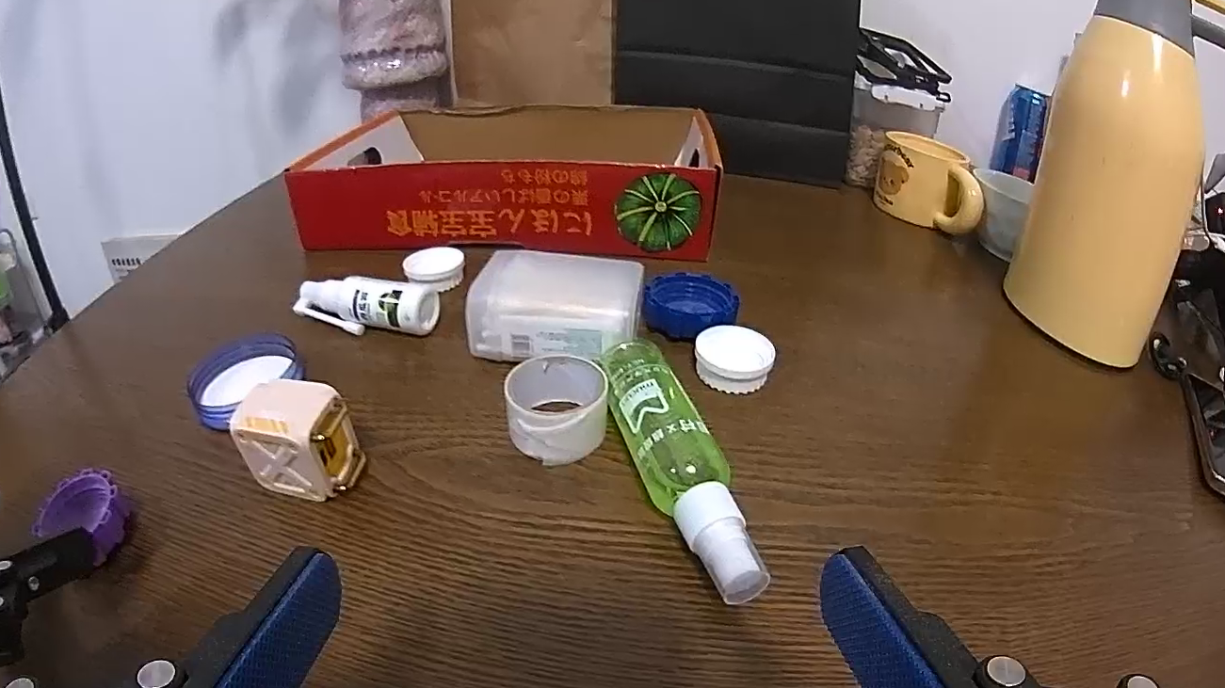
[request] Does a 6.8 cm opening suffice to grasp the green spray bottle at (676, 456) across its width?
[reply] yes
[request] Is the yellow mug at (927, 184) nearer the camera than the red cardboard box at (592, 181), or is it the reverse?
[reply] the red cardboard box
